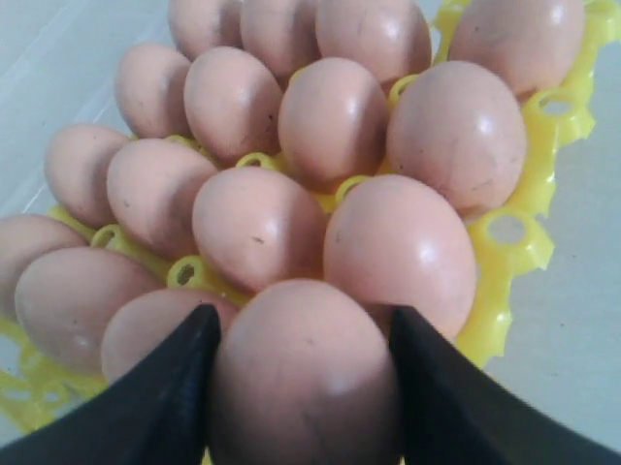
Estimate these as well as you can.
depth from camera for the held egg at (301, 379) about 87 millimeters
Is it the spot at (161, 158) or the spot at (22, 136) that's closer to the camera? the spot at (161, 158)
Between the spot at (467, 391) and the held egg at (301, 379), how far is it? about 28 millimeters
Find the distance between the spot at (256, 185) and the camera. about 154 millimeters
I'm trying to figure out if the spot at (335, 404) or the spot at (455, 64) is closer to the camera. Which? the spot at (335, 404)
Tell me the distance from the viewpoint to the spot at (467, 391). about 80 millimeters
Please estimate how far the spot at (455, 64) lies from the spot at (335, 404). about 109 millimeters
